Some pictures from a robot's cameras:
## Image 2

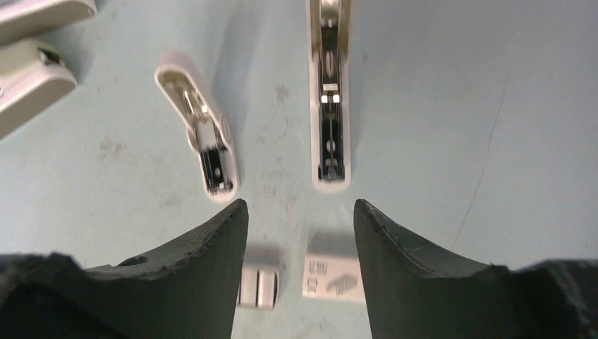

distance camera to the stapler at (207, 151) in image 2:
22.7 centimetres
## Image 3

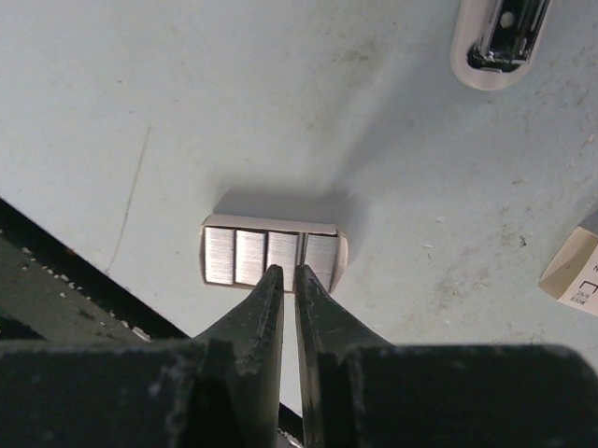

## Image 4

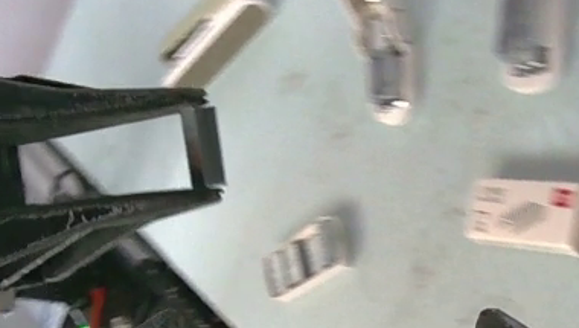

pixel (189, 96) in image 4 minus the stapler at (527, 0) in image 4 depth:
-11.5 centimetres
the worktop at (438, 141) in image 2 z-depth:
23.4 centimetres
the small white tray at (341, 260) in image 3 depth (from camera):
17.0 centimetres
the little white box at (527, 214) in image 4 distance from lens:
29.7 centimetres
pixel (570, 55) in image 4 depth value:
32.3 centimetres
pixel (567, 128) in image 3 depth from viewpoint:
15.6 centimetres
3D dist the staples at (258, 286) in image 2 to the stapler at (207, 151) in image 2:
10.8 centimetres
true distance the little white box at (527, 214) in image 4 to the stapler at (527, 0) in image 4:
10.4 centimetres
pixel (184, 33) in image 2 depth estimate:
24.7 centimetres
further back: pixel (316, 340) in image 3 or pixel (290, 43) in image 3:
Pixel (290, 43) in image 3
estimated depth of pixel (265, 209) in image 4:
44.9 centimetres
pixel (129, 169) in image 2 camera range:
24.7 centimetres
